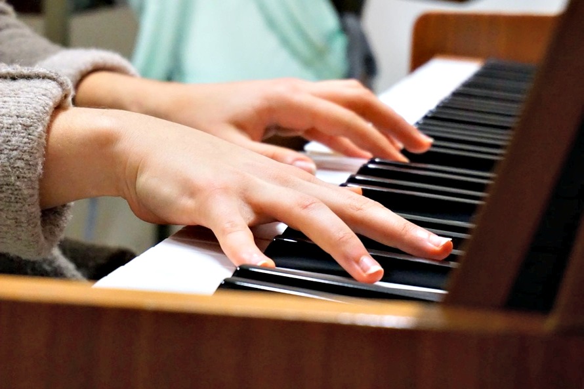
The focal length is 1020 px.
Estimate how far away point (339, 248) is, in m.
0.627
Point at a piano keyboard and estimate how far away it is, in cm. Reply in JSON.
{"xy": [413, 197], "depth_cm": 73.4}
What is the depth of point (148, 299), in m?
0.494
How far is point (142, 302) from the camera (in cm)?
49.3
